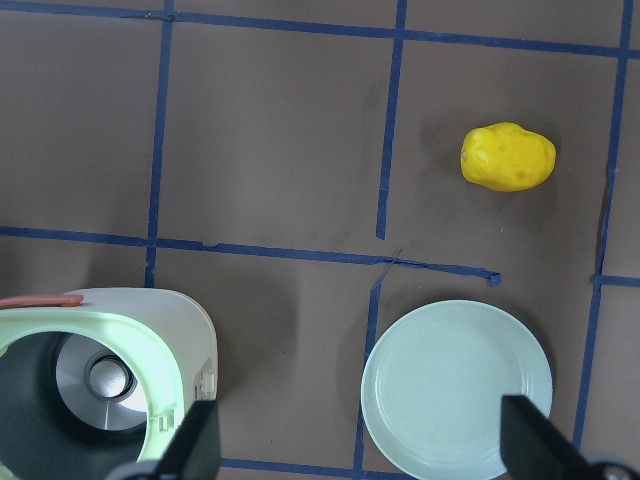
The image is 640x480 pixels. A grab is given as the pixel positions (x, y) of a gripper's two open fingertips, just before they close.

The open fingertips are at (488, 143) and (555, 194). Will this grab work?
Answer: No

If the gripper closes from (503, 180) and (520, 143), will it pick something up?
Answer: No

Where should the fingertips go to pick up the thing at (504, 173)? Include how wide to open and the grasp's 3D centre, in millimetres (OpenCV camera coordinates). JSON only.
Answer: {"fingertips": [[486, 199], [520, 119]], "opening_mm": 86, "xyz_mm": [180, -78, 469]}

